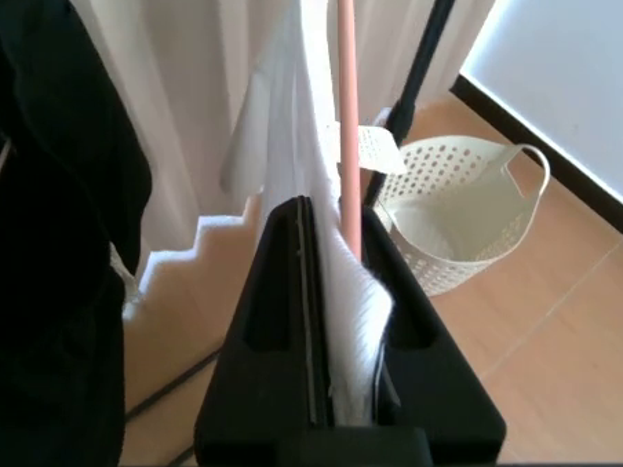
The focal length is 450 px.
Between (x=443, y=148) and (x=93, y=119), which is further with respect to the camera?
(x=443, y=148)

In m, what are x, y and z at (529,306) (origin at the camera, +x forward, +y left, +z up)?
(1.244, -0.589, -0.197)

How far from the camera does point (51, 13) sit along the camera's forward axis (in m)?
0.337

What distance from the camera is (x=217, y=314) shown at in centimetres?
121.0

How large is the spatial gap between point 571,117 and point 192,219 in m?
1.112

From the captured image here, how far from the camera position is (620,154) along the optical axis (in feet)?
4.138

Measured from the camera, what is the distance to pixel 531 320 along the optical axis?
1.226 meters

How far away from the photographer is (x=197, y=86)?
33.15 inches

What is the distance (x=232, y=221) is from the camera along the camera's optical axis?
133.8 cm

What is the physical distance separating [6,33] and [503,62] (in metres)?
1.410

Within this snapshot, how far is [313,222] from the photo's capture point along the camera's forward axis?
11.6cm

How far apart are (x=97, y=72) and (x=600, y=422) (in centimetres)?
127.5

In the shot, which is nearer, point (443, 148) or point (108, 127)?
point (108, 127)

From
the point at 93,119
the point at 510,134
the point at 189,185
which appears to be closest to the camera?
the point at 93,119

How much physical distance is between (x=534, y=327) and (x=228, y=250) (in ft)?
2.818

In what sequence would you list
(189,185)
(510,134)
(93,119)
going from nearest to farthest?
(93,119)
(189,185)
(510,134)

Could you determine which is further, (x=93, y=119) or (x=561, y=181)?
(x=561, y=181)

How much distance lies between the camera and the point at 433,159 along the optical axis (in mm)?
1202

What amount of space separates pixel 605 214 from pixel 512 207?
465 mm

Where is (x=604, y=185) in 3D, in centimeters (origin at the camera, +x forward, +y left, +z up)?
(134.3, -84.9, 14.1)

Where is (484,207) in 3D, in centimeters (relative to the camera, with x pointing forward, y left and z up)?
(119.7, -45.0, 7.0)

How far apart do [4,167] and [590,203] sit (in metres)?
1.531

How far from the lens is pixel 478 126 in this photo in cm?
152.9
